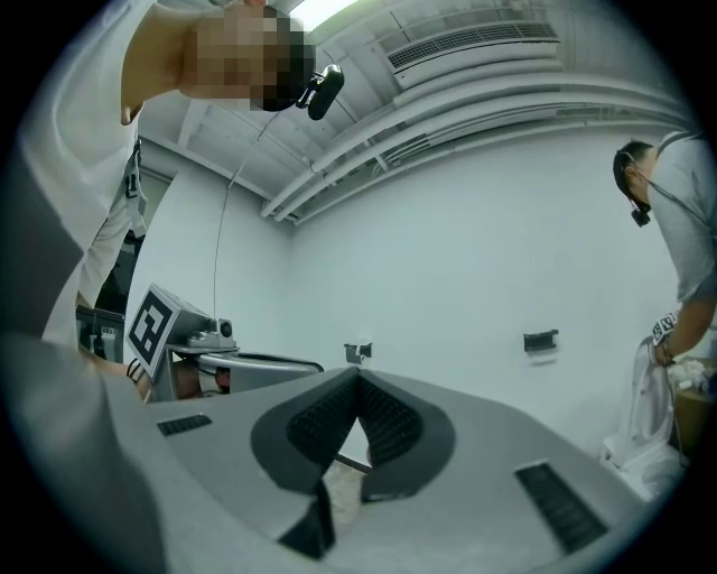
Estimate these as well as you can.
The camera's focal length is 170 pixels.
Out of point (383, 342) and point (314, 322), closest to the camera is point (383, 342).
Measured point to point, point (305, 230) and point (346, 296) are 1.15m apart.
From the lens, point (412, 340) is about 1.03m away.
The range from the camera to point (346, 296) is 1.41m.
